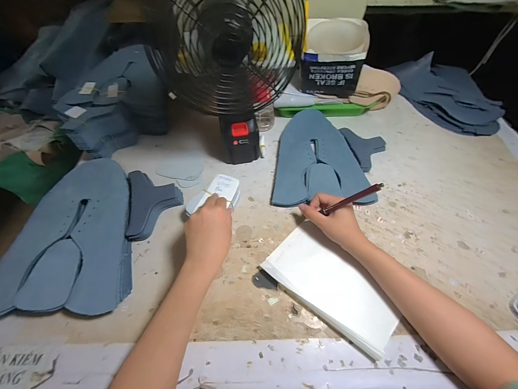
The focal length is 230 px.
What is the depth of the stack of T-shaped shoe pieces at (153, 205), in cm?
44.3
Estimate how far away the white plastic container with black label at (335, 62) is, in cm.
53.0
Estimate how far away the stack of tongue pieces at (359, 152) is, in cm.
50.7
